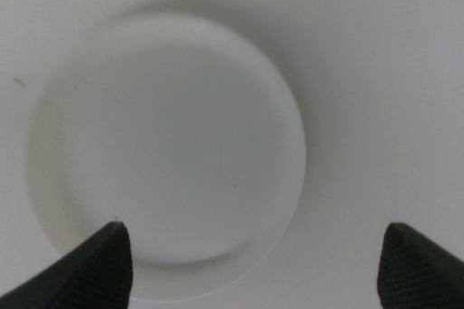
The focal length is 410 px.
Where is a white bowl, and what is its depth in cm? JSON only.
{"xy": [168, 145], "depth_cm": 27.8}
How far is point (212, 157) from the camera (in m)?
0.28
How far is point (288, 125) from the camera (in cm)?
27.2
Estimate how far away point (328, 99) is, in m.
0.27
